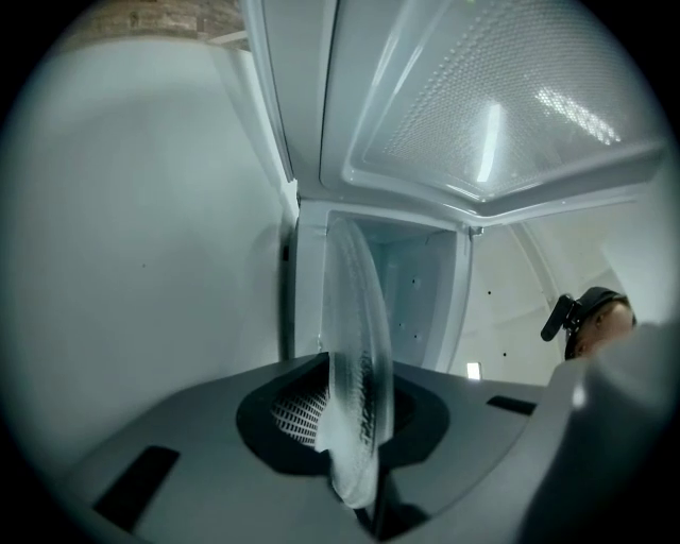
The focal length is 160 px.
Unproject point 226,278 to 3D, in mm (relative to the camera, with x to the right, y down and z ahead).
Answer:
(-56, 3, 70)

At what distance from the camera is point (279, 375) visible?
2.76 inches

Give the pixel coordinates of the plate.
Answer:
[355, 352]

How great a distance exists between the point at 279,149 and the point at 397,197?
0.335 ft

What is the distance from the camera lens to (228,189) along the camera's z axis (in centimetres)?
6.1

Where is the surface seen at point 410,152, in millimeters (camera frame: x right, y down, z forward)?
(45, -78, 86)

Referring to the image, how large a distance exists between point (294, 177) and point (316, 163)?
0.083 feet

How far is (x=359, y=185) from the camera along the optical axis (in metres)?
0.116

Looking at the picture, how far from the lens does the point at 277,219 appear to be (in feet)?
0.460

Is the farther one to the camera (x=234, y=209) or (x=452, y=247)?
(x=452, y=247)

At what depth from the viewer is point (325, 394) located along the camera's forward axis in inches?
3.76

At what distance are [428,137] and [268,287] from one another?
0.158 m

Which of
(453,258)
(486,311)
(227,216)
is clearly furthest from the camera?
(486,311)

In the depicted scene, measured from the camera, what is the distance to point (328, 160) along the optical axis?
0.087m

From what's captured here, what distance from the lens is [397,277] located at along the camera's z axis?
0.386 meters

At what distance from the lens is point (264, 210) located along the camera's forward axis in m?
0.107

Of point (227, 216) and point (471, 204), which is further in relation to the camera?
point (471, 204)
